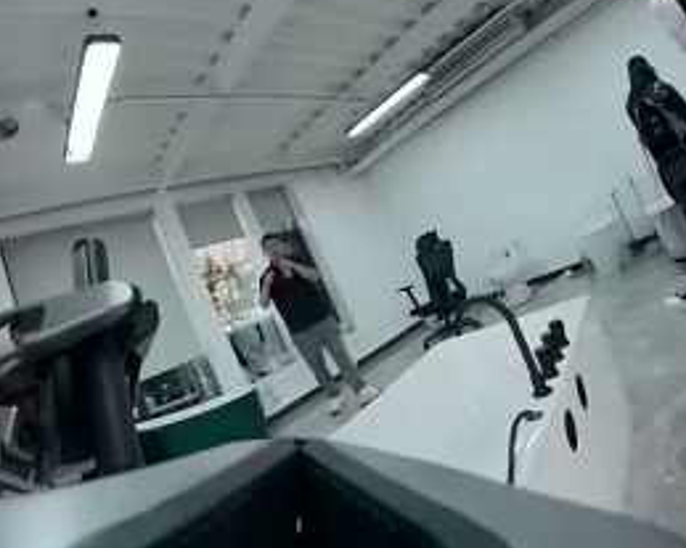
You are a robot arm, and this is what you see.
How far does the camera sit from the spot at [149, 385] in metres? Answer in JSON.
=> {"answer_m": 3.56}
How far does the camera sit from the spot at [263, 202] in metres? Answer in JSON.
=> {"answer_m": 4.95}
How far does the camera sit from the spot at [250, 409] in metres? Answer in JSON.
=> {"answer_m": 3.26}
